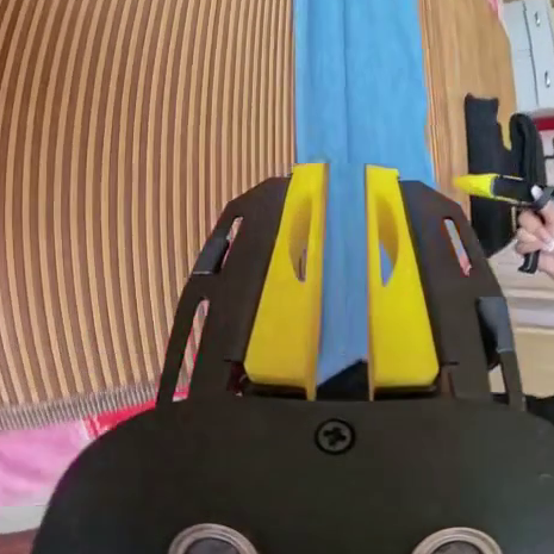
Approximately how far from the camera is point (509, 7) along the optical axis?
1.32m

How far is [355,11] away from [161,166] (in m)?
0.26

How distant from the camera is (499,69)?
2.436ft

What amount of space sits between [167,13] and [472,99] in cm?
56.9

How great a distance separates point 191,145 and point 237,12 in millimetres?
101

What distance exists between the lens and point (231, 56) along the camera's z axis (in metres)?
0.19

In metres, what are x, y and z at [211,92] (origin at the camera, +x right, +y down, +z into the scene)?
(-0.046, -0.111, 0.187)

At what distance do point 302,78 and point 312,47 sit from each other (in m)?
0.04

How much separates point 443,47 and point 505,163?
0.30 metres

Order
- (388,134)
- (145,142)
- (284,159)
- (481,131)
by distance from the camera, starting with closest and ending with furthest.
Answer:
(145,142) → (284,159) → (388,134) → (481,131)

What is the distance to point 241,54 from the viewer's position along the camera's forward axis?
0.19 meters

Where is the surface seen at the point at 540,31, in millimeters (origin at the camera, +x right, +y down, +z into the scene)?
(1656, -1479, 1254)

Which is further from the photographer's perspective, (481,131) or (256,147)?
(481,131)

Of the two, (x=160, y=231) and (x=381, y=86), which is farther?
(x=381, y=86)

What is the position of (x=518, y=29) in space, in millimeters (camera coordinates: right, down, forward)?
(1543, -1534, 1341)

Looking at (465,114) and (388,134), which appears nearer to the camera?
(388,134)

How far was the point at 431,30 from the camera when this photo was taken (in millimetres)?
391

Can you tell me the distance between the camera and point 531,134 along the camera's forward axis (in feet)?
1.93

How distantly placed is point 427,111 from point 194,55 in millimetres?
356

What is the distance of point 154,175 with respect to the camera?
17.9cm

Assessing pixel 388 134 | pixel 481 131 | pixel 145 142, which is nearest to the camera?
pixel 145 142

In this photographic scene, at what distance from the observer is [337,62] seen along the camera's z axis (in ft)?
0.82

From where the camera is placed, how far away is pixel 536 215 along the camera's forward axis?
1.238 ft
